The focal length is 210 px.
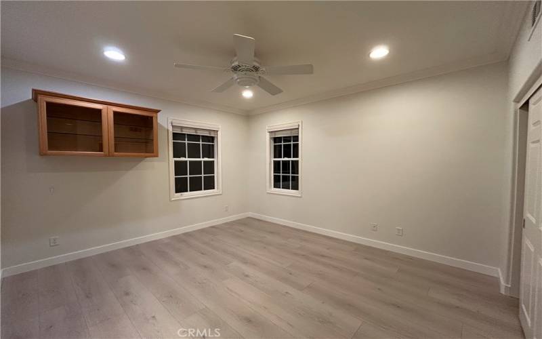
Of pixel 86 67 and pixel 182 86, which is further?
pixel 182 86

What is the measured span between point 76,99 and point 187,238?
2651 millimetres

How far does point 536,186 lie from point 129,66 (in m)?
4.25

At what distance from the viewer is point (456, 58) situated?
2.58 meters

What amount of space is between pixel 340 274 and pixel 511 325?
1.44 meters

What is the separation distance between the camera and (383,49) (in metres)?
2.40

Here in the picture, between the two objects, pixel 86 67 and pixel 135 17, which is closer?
pixel 135 17

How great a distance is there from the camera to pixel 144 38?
2.17m

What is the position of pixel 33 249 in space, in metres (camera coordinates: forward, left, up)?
(2.80, 3.11, -1.04)

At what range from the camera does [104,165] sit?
10.9 feet

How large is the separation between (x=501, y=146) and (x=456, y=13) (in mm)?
1711

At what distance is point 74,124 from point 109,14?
194cm

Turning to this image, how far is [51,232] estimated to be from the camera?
2930mm

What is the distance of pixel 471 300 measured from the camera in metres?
2.13

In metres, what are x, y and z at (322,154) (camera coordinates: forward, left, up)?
(4.08, -0.97, 0.29)

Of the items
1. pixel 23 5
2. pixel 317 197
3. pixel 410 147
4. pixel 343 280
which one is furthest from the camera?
pixel 317 197

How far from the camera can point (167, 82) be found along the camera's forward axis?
3357 millimetres

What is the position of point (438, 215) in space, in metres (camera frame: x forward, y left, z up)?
(2.92, -2.28, -0.63)

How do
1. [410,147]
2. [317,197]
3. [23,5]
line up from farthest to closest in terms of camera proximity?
[317,197]
[410,147]
[23,5]

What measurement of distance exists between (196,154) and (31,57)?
8.54 feet

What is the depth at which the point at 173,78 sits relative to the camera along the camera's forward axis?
3193 millimetres

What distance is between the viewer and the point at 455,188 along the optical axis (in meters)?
2.79
